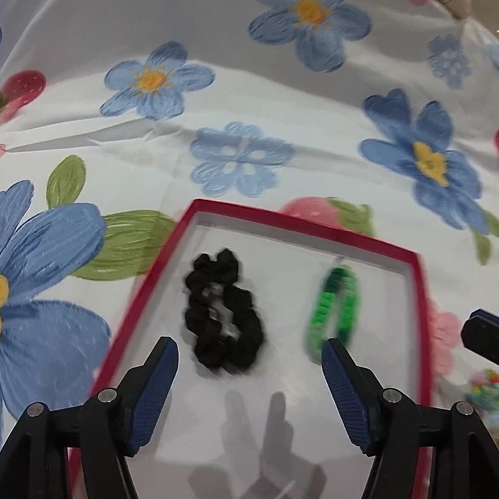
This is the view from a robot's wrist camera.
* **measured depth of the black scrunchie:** 17 cm
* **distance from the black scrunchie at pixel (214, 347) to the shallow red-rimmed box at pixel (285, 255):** 10 cm
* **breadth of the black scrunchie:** 5 cm
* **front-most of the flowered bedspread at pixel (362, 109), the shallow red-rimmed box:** the shallow red-rimmed box
